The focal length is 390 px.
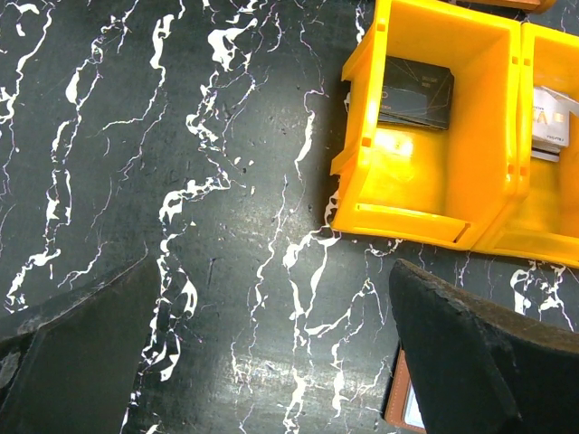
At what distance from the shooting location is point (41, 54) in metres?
0.312

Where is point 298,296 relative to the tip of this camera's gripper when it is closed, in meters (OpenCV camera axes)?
(0.015, 0.047, 0.176)

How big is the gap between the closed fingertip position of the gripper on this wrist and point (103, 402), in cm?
7.1

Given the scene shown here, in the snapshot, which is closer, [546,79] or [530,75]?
[530,75]

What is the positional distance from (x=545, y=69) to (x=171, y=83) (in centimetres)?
32.8

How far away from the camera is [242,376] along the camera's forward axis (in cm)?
30.8

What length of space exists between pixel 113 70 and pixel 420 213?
0.906 ft

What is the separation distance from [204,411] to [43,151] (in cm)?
24.1

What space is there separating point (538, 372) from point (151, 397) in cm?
29.3

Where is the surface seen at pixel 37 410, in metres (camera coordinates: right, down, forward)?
(-0.049, 0.038, 0.074)

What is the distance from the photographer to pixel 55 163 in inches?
11.93

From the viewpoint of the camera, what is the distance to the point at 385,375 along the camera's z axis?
1.082 feet

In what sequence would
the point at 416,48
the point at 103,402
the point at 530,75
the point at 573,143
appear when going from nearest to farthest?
the point at 103,402, the point at 530,75, the point at 416,48, the point at 573,143

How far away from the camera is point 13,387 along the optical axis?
0.219 feet

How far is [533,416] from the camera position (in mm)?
67

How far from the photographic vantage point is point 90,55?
0.320 metres

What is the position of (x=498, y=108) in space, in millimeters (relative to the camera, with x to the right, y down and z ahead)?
(162, -84, 307)

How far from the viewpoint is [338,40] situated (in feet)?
1.200

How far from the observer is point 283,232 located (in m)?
0.330

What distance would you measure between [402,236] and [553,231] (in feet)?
0.558

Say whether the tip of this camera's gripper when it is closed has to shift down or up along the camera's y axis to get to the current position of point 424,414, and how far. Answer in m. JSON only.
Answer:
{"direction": "down", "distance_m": 0.039}

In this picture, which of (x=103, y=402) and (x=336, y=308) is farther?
(x=336, y=308)

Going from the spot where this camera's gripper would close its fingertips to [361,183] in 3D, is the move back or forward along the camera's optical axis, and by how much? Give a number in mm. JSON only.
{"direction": "forward", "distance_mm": 128}

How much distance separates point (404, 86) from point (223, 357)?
282 millimetres

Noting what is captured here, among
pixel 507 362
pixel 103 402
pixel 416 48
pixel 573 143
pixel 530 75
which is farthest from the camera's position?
pixel 573 143

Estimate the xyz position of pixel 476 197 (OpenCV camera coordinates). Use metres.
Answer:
(0.149, -0.016, 0.316)
